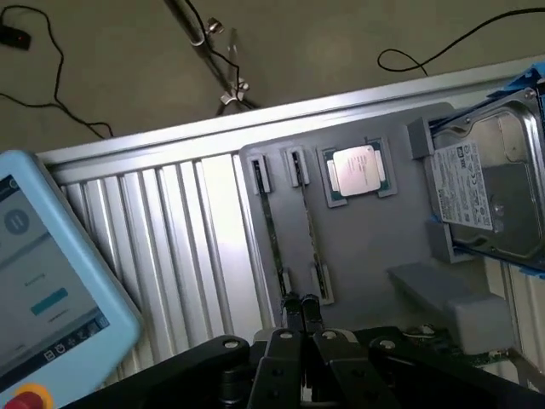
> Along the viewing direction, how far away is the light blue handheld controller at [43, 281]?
Along the camera's viewing axis, the light blue handheld controller at [43, 281] is 304 mm out.
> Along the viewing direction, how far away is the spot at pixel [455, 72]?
Along the camera's viewing axis, the spot at pixel [455, 72] is 316 mm out.
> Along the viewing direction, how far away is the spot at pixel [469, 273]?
Along the camera's viewing axis, the spot at pixel [469, 273] is 318 mm out.
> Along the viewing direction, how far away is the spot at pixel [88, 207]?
Along the camera's viewing axis, the spot at pixel [88, 207] is 340 mm out.
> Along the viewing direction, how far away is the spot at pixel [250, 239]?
Along the camera's viewing axis, the spot at pixel [250, 239] is 332 mm out.
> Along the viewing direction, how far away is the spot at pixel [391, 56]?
Along the camera's viewing axis, the spot at pixel [391, 56] is 1172 mm out.
